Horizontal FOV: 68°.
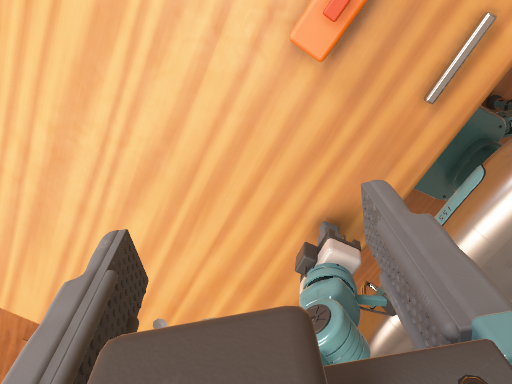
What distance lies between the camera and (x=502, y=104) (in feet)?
3.805

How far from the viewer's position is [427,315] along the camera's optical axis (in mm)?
99

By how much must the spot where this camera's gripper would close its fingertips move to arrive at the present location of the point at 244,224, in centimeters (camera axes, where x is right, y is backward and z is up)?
(-1.7, -48.6, -3.8)

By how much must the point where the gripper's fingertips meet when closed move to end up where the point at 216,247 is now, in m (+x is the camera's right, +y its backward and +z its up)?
(-0.068, -0.517, -0.082)

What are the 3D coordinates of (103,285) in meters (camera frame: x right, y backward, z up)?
(-0.050, -0.122, -0.030)

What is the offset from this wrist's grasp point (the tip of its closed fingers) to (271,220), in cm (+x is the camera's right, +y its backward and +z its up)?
(2.9, -47.5, -3.0)

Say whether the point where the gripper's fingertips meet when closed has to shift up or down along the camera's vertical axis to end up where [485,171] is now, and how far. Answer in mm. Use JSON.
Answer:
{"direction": "up", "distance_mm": 41}

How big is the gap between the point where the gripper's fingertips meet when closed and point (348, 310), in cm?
32.7

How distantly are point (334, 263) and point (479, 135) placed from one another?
78.6 cm

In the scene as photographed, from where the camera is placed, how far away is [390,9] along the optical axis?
1.525 feet

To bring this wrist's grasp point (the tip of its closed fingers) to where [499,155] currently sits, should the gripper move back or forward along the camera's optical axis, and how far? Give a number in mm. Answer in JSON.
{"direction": "forward", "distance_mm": 273}

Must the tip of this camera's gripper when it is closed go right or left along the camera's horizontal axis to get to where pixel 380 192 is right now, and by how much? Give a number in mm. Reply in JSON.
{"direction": "right", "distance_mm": 48}

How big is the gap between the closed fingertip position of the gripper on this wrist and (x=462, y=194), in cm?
39.2

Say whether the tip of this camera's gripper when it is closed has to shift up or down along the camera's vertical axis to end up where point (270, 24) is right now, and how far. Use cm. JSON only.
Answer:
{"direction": "up", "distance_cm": 23.6}

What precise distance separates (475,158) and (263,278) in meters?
0.700

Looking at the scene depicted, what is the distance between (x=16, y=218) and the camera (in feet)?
2.301

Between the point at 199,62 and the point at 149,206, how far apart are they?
0.863 ft

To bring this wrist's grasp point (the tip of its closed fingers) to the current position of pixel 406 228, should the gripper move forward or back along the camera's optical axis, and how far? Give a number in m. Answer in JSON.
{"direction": "back", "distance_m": 0.042}

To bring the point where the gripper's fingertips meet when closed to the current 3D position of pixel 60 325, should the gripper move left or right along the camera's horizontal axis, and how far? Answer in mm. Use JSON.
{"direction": "left", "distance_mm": 53}

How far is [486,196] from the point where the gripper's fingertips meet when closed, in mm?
369
